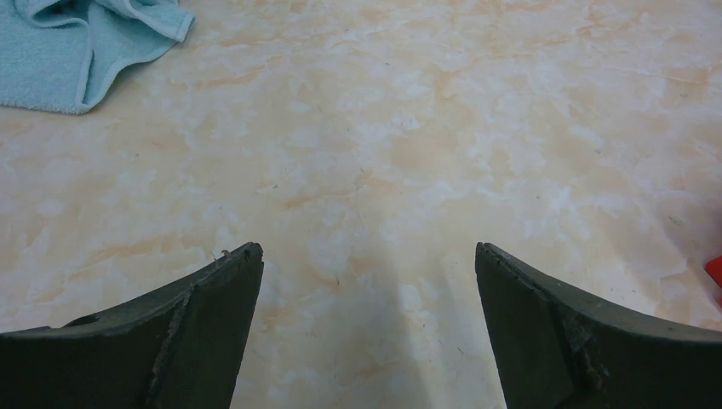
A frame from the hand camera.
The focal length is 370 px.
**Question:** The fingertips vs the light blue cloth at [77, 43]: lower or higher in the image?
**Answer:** Lower

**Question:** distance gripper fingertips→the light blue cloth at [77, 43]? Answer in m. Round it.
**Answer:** Approximately 0.32 metres

